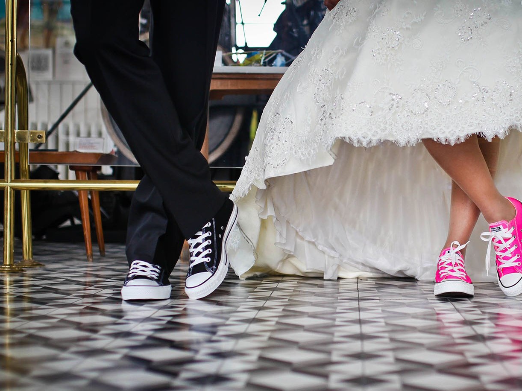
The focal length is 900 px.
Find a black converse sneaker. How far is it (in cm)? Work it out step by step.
Pixel: (210, 252)
Endpoints: (194, 298), (229, 200)
Apparent size = sqrt((229 - 194)**2 + (298 - 200)**2) = 104 px
True size ~ 23.0 cm
Distance from the camera = focal length * true size / apparent size = 900 * 23.0 / 104 = 199.0 cm
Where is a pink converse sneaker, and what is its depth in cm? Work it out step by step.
Pixel: (511, 251)
Endpoints: (508, 197), (512, 295)
Apparent size = sqrt((512 - 508)**2 + (295 - 197)**2) = 98 px
True size ~ 22.1 cm
Distance from the camera = focal length * true size / apparent size = 900 * 22.1 / 98 = 203.0 cm
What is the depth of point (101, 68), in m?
1.890
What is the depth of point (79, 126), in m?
3.156
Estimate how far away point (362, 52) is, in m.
1.994
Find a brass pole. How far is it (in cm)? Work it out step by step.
Pixel: (24, 165)
Endpoints: (18, 53), (29, 266)
Apparent size = sqrt((29 - 18)**2 + (266 - 53)**2) = 213 px
True size ~ 63.6 cm
Distance from the camera = focal length * true size / apparent size = 900 * 63.6 / 213 = 268.7 cm
